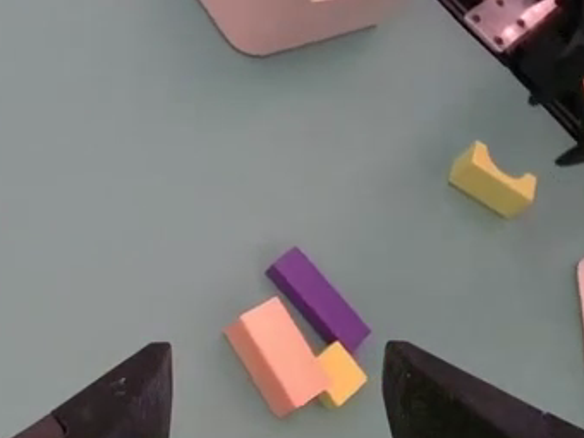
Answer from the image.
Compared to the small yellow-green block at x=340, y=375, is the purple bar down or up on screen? Up.
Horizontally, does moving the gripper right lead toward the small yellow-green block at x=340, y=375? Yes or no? Yes.
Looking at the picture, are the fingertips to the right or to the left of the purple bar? Left.
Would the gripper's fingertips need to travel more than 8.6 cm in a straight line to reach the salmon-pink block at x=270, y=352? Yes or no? Yes.
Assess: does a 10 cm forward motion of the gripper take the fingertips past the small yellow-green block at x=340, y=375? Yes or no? No.
